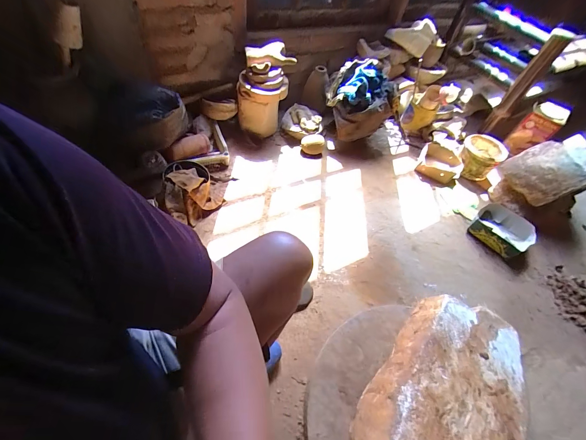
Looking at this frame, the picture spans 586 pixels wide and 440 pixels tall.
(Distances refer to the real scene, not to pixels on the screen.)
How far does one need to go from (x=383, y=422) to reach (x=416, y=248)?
2.471 ft

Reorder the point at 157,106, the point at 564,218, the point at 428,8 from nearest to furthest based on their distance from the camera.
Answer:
1. the point at 157,106
2. the point at 564,218
3. the point at 428,8

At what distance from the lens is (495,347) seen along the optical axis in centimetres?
45.5

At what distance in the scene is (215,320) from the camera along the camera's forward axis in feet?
0.953

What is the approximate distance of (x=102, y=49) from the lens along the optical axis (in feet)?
3.505

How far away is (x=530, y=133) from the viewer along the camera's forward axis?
53.69 inches

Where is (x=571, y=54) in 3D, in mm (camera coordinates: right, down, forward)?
(1345, -800, 1327)

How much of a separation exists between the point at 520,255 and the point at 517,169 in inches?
13.88

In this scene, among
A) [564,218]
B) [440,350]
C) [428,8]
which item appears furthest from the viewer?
[428,8]

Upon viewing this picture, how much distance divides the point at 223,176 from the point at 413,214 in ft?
2.562

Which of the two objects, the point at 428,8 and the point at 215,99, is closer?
the point at 215,99

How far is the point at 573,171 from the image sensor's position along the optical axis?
98.4 centimetres

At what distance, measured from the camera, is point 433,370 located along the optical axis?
41.1cm

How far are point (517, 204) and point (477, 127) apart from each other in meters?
0.553

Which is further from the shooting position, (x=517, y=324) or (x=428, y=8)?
(x=428, y=8)

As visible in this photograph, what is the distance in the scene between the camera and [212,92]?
1.167 metres

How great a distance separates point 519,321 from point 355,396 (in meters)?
0.774

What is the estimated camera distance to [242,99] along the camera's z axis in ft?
3.694

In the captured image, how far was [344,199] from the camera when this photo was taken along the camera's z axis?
1116mm

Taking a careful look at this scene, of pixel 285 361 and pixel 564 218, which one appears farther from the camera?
pixel 564 218

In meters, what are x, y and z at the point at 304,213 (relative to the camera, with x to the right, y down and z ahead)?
(0.045, -0.024, 1.048)

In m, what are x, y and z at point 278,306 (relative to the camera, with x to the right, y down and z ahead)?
(-0.023, 0.134, 0.429)

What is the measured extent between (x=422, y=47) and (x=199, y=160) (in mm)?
1178
